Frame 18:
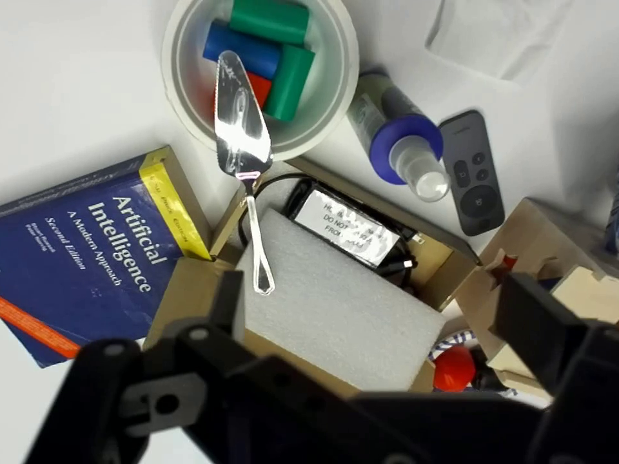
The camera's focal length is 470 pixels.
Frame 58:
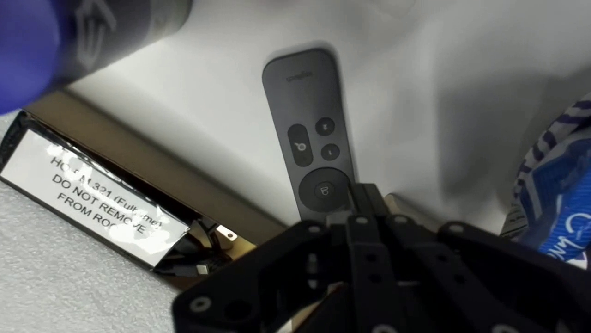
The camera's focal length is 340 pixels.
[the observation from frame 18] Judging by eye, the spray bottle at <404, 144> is 0.318 m from the camera.
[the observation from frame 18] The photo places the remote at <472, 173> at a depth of 0.496 m.
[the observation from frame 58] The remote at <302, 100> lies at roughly 0.218 m from the camera.
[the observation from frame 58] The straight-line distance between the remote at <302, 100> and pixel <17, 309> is 0.213 m.
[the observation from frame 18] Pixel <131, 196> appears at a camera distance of 0.430 m.
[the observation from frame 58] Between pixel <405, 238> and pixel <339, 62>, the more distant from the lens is pixel <339, 62>.
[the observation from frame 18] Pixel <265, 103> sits 0.412 m from the camera.
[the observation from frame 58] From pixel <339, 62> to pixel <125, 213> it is 0.161 m.
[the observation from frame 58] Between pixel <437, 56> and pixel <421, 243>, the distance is 0.152 m.
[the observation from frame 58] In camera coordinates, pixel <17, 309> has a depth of 0.202 m.
